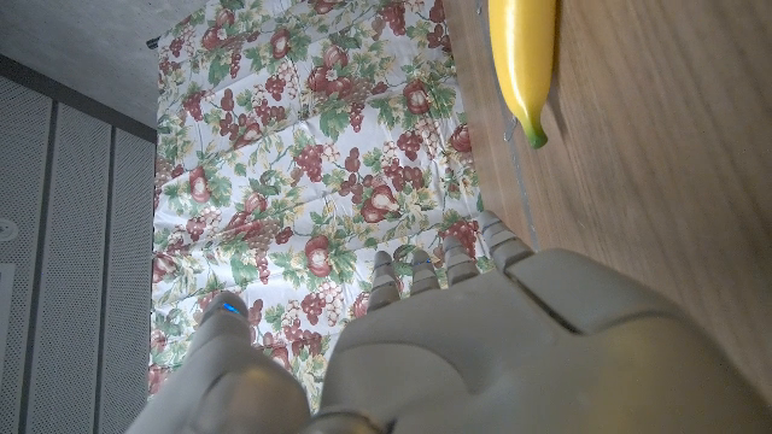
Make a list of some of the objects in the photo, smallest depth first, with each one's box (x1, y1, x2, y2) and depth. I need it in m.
1. yellow banana: [489, 0, 556, 148]; 0.168 m
2. floral fruit-print tablecloth: [150, 0, 491, 409]; 0.694 m

